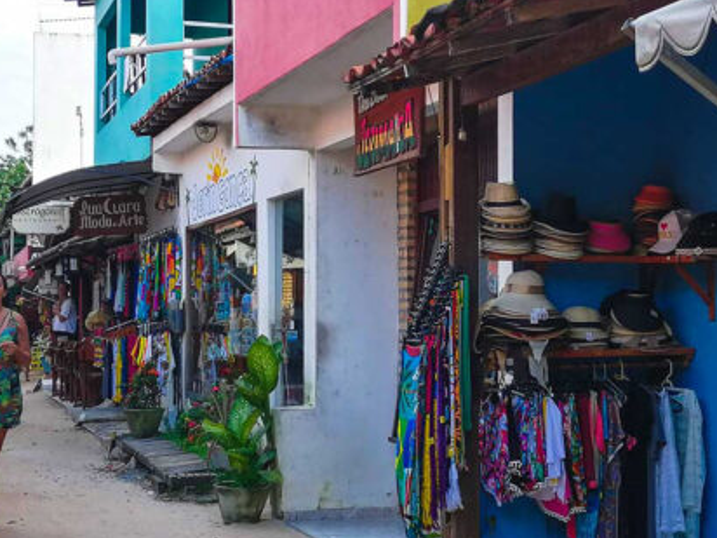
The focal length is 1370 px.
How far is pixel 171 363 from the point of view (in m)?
16.0

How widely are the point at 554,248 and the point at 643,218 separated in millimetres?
524

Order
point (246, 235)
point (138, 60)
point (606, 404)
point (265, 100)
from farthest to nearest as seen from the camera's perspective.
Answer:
point (138, 60) → point (246, 235) → point (265, 100) → point (606, 404)

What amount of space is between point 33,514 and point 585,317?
559 centimetres

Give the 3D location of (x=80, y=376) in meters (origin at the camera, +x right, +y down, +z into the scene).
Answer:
(-4.21, 1.63, 21.45)

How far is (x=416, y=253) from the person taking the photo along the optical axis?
10430 mm

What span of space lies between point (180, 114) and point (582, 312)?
28.8ft

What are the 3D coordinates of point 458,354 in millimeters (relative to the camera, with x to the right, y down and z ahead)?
(464, 392, 6346)

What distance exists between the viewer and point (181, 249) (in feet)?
52.6

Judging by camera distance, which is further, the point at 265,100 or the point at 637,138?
the point at 265,100

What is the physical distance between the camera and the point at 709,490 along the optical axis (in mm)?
6403

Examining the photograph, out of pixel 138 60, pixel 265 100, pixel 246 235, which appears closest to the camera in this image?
pixel 265 100

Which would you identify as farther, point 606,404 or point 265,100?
point 265,100

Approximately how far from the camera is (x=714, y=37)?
6.34 metres

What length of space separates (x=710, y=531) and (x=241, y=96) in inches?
226

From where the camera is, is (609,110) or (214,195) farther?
(214,195)

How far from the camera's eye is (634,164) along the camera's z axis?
6.79 meters

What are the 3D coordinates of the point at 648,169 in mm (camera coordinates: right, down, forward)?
(1458, -498, 6817)

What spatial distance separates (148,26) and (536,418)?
38.8ft

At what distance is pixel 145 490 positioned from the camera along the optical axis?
39.6ft

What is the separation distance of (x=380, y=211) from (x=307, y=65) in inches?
71.7

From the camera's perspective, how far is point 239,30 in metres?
11.1

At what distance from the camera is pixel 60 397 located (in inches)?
930
